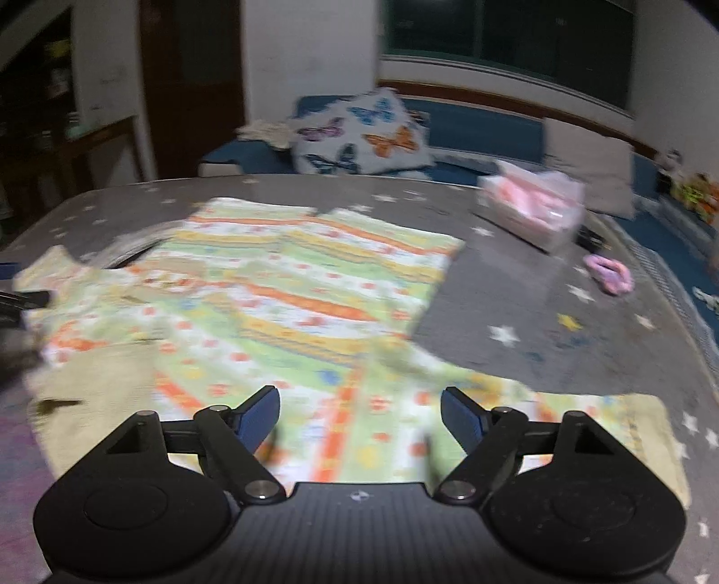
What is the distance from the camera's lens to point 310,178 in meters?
0.52

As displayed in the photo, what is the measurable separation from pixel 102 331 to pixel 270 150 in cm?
134.5

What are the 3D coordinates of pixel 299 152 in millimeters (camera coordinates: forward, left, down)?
(1358, 266, -707)

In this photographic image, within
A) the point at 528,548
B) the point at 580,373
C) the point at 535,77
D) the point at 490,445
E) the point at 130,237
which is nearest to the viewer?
the point at 528,548

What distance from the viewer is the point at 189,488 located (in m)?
0.05

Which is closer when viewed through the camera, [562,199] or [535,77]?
[562,199]

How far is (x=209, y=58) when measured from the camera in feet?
5.16

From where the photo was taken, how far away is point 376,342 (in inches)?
8.94

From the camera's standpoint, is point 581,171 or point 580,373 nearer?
point 580,373

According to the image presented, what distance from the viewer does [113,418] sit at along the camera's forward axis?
0.580 feet

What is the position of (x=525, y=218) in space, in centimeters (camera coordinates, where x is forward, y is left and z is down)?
(34.9, -19.6, -11.0)

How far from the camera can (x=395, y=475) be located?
0.16 meters

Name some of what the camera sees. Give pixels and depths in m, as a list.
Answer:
- blue sofa (472, 130): 1.504 m
- butterfly-print pillow (359, 134): 1.344 m
- table cover (516, 292): 0.291 m
- small pink cloth (608, 274): 0.293 m

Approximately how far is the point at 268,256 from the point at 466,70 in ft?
7.43

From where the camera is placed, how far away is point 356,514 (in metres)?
0.05

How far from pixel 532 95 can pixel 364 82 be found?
3.996ft

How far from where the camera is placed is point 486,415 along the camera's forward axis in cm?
9.4

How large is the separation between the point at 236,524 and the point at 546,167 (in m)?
1.94
